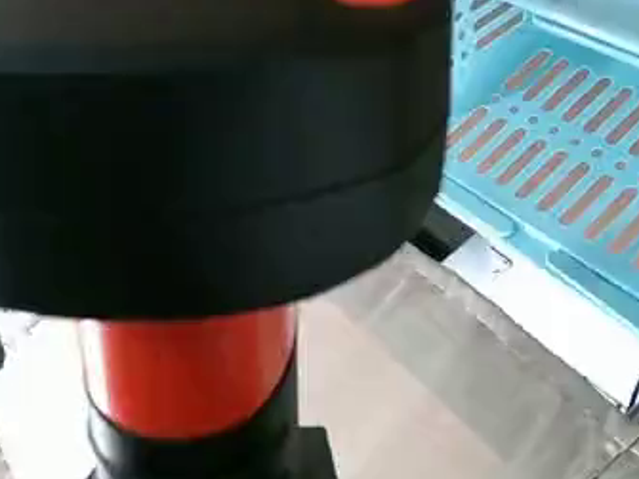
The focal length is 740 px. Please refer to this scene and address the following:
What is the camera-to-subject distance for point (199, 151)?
65mm

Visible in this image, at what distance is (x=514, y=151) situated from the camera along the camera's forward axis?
0.522 metres

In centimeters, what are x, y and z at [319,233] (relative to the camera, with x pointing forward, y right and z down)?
(7.4, 0.0, -0.1)

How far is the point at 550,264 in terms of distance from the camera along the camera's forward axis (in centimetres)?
46.4

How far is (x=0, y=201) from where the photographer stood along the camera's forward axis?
0.067 metres

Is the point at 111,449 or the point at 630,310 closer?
the point at 111,449

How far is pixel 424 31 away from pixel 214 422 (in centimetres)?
5.6

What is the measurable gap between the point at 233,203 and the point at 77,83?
0.058 feet

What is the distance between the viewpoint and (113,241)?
0.225ft

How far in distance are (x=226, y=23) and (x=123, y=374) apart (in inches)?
1.93

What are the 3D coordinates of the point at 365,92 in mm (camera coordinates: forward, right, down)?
(69, 4, -14)

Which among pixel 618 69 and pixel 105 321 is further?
pixel 618 69

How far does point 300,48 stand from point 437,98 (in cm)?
2.0

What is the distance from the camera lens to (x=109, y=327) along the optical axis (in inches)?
3.53

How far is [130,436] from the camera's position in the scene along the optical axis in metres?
0.098

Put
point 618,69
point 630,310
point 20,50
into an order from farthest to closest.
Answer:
point 618,69
point 630,310
point 20,50

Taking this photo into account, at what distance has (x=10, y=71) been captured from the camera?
0.061m

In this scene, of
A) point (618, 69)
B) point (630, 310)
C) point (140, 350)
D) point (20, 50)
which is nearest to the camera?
point (20, 50)

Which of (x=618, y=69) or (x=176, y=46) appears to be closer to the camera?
(x=176, y=46)

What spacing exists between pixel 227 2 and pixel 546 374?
1040mm

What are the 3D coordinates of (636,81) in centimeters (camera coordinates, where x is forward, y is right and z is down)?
(52.2, 21.9, -11.0)

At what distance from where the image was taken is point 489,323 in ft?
3.664
